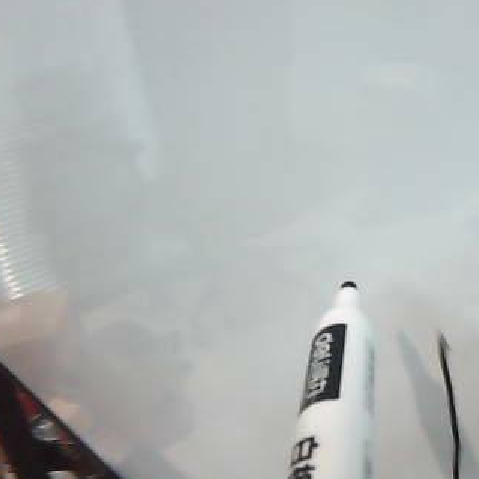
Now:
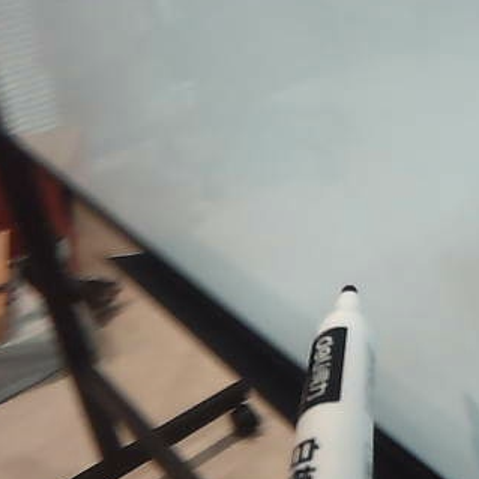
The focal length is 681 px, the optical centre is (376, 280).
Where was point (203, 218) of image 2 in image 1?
[168, 457]
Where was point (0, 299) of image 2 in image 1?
out of view
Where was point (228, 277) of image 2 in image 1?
out of view
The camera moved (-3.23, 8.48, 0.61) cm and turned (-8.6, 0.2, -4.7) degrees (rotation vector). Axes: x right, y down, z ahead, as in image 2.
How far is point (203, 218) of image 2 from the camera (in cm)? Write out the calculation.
In image 1: (168, 457)
Lens distortion: small
Without the rotation = (168, 457) rotated by (8.6, -0.2, 4.7) degrees = (161, 334)
Shift in y = 334 - 218 = 116 px
Pixels from centre = 334 - 280 = 54 px
Depth = (focal length * move down - pixels from centre * move ahead) / shift = (681 * 8.48 - 54 * 0.61) / 116 = (5774.88 - 32.94) / 116 = 5741.94 / 116 = 49.5 cm
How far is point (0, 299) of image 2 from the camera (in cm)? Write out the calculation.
In image 1: out of view, so can't triangulate
Depth: about 146.3 cm
